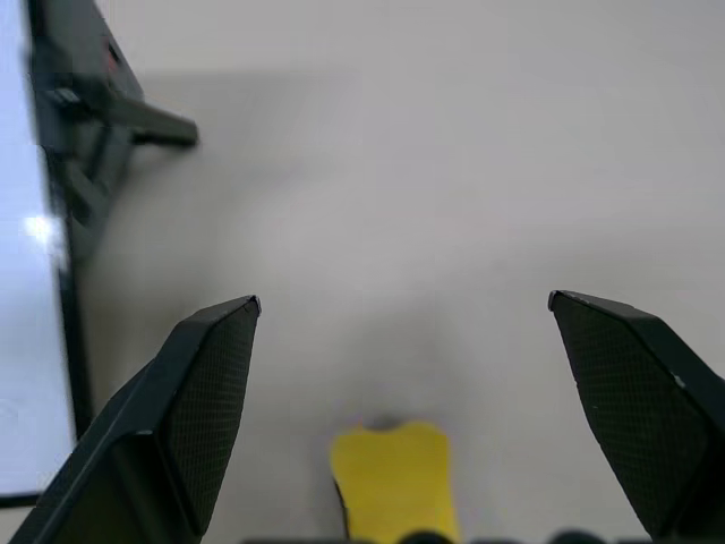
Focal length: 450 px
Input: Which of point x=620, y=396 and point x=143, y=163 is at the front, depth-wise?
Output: That would be point x=620, y=396.
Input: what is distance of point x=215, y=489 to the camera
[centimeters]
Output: About 7.5 cm.
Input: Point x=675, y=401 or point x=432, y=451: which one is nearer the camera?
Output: That would be point x=675, y=401.
